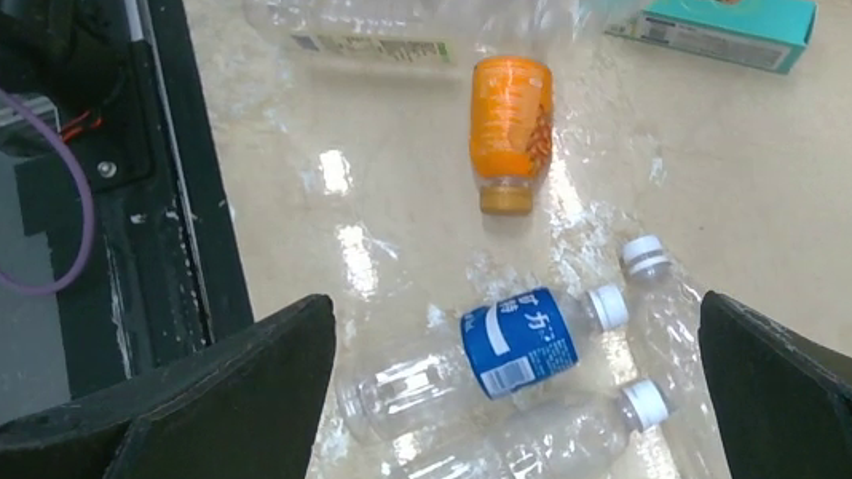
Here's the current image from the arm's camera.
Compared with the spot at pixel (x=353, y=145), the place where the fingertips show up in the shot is lower.
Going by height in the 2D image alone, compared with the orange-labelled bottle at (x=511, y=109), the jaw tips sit lower.
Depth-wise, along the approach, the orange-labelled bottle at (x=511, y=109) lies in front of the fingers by 0.284 m.
